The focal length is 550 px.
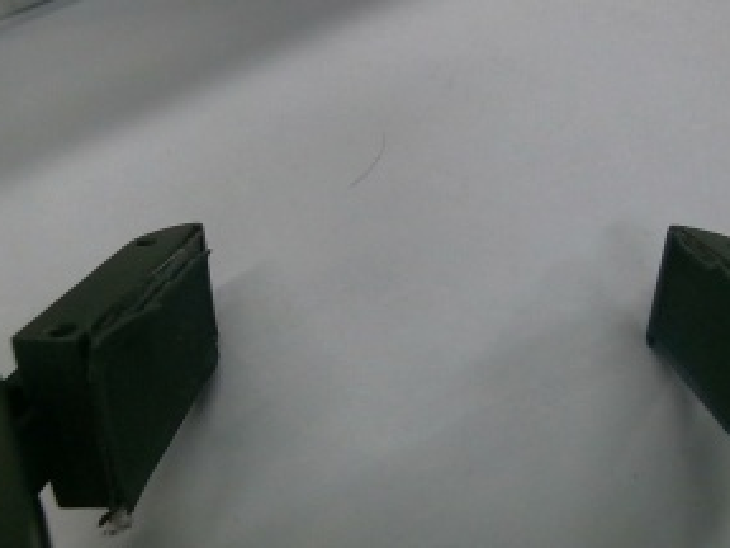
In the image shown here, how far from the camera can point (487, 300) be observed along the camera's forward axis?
0.105 metres

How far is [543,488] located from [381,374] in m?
0.034

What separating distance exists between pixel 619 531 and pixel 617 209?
62 mm

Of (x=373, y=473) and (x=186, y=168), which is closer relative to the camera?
(x=373, y=473)

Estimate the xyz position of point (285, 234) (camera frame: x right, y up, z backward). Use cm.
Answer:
(-1.6, 0.8, -11.3)

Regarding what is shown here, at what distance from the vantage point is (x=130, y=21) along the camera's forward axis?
13.9 cm

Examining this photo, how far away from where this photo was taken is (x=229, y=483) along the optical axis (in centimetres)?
9.4

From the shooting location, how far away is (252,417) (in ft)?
0.322

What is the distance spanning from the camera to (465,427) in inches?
3.77

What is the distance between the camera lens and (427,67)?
130 mm

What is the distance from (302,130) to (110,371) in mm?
75

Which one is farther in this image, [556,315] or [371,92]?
[371,92]

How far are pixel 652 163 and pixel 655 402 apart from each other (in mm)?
53

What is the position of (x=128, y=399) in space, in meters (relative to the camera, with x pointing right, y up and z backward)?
(-0.028, -0.015, -0.068)

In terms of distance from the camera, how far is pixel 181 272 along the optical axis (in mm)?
81

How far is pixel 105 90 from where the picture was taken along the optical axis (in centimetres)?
13.0

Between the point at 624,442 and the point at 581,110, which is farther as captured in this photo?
the point at 581,110

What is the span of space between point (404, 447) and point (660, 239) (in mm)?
67

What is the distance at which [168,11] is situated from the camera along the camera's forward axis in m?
0.140

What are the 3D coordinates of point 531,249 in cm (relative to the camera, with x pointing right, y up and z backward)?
(3.4, 0.5, -10.9)

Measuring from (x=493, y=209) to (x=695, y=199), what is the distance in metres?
0.044
